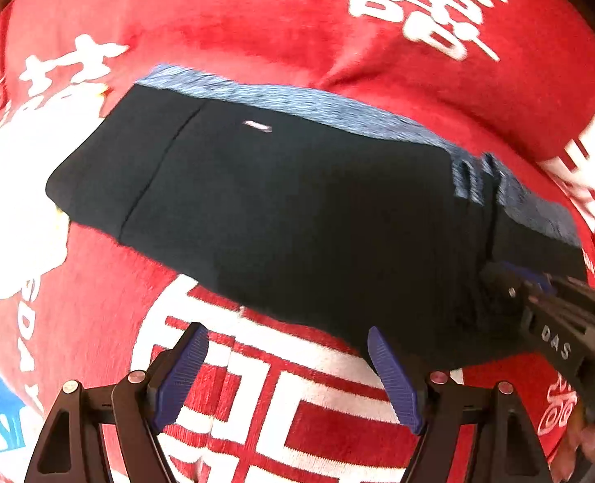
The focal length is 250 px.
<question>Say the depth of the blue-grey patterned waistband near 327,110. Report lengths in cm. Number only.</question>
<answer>23</answer>
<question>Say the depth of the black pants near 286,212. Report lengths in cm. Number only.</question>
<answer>20</answer>
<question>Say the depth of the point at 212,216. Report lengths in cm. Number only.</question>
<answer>19</answer>
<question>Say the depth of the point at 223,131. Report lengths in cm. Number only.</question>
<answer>21</answer>
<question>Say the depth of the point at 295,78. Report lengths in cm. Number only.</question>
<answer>25</answer>
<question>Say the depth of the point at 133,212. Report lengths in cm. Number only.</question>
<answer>18</answer>
